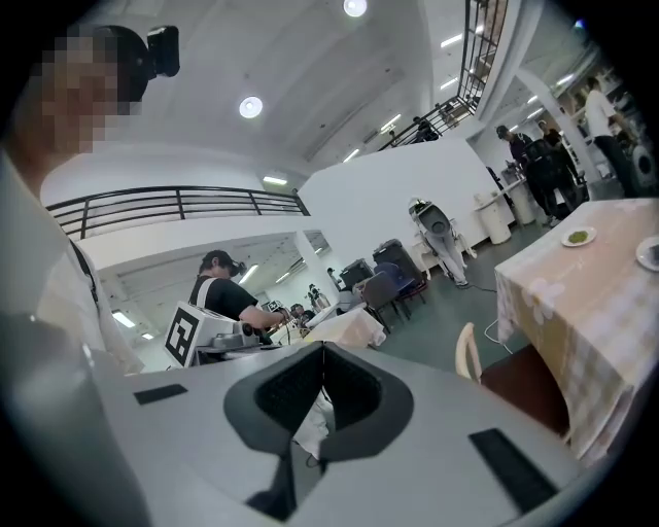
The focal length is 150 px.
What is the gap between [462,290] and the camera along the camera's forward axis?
64.36 inches

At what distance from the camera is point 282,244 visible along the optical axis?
4.28 m

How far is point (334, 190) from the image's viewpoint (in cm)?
361.0

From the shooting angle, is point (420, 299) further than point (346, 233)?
No

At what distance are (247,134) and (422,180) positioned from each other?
4.20 metres

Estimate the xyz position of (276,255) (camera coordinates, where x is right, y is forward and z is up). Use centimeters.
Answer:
(-151.4, 469.0, 34.2)

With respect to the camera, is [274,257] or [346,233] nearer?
[346,233]

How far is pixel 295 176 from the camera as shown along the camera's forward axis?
4716 mm

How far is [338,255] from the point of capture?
3.96m

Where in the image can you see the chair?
[469,357]

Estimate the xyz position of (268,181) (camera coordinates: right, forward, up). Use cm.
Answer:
(-162.7, 397.0, 243.4)

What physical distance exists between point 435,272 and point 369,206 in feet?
6.50

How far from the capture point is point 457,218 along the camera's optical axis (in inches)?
92.98

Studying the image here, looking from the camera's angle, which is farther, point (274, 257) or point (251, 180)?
point (274, 257)

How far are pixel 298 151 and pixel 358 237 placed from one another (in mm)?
3672

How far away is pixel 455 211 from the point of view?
2.36m

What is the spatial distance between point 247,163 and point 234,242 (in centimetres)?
265.2

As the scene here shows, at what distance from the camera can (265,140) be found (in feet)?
11.15
